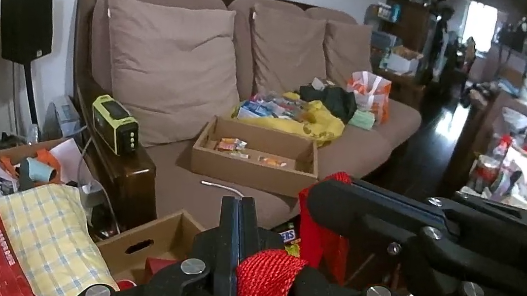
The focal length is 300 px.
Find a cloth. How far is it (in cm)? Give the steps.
Location: (341, 102)
Endpoints: (307, 84), (355, 112)
Size in pixels = √((355 - 307)² + (112 - 84)²) = 56 px
Real size ≈ 26.3 cm
Depth = focal length · real size / size in pixels = 300 · 26.3 / 56 = 140.9 cm
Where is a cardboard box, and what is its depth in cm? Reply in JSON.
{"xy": [298, 176], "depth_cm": 83.9}
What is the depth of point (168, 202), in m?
0.783
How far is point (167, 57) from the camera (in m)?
1.012
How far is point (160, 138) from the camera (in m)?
1.011
